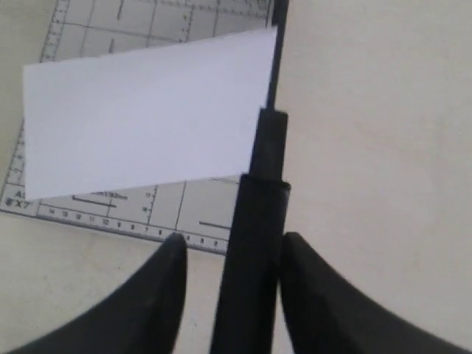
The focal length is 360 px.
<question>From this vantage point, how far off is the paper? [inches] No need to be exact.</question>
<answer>11 inches.</answer>
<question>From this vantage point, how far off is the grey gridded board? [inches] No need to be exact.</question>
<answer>11 inches.</answer>
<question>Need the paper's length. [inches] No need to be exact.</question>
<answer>About 7 inches.</answer>
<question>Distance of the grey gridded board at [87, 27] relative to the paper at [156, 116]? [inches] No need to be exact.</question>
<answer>Close to 4 inches.</answer>
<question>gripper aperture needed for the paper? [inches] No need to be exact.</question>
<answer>About 4 inches.</answer>
